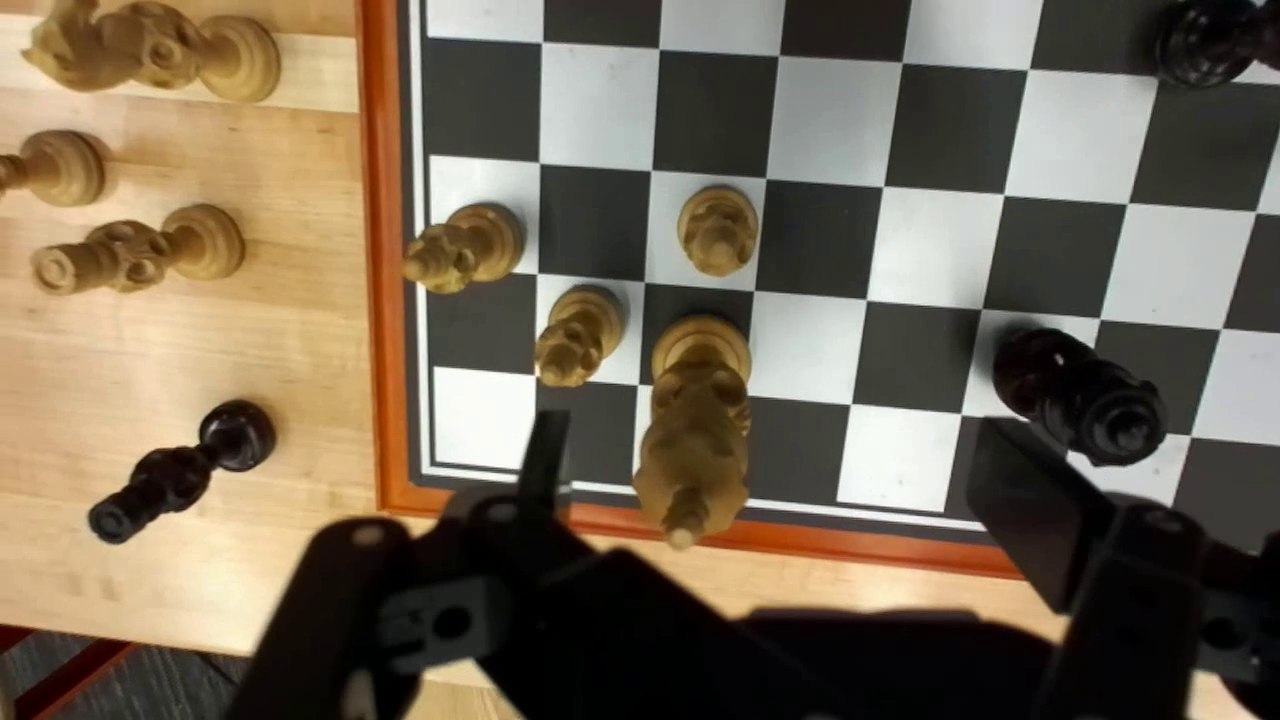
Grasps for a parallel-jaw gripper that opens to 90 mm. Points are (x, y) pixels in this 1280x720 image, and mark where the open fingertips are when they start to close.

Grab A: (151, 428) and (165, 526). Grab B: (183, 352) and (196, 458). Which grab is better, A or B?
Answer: A

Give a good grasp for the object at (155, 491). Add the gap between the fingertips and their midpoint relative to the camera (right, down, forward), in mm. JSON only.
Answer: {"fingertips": [[131, 428], [207, 527]], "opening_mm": 46, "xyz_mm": [-179, 44, 277]}

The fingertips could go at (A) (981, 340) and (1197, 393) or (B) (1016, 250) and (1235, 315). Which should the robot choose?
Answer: A

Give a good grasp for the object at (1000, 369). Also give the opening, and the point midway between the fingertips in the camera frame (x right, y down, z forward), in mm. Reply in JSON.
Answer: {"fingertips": [[1018, 450], [1132, 328]], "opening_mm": 48, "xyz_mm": [129, 9, 221]}

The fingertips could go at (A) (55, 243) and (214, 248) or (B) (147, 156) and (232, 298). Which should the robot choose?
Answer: A

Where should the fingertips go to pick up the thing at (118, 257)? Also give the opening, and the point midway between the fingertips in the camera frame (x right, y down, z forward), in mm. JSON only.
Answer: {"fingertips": [[88, 307], [182, 204]], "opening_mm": 57, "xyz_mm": [-176, -36, 255]}

